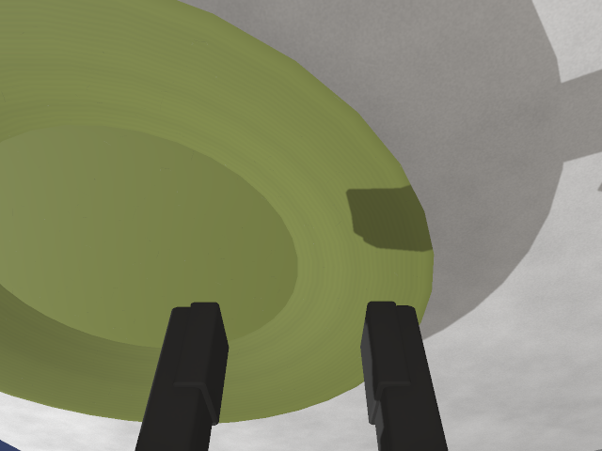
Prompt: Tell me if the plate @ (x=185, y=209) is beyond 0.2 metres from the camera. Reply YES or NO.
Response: NO

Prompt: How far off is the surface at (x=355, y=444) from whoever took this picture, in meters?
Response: approx. 0.308 metres

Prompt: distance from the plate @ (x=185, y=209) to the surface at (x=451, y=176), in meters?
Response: approx. 0.090 metres

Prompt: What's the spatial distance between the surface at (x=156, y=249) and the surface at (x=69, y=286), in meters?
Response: approx. 0.047 metres

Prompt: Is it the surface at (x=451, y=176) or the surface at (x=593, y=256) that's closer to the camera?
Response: the surface at (x=451, y=176)

